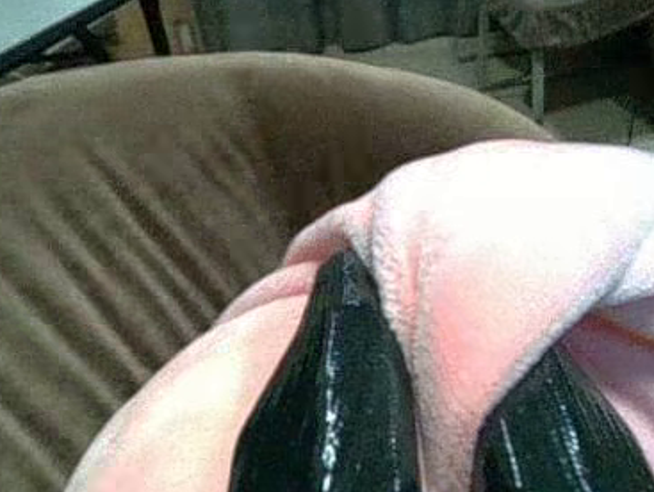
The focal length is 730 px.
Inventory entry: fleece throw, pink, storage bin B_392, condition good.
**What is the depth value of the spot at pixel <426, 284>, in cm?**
7.8 cm.

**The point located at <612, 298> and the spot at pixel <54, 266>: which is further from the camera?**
The spot at pixel <54, 266>.

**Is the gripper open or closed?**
The gripper is open, with its fingers apart and pink fabric between them.

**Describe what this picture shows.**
Two shiny black gripper fingers are at a soft pink fabric item resting on a brown, plush-looking seat or cushion.

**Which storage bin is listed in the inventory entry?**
The listed storage bin is B_392.

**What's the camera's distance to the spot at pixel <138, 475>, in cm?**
10.5 cm.

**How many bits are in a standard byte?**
Eight bits

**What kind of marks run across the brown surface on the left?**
Creases or wrinkles

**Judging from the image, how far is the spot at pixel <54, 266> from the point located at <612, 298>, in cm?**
51.3 cm.

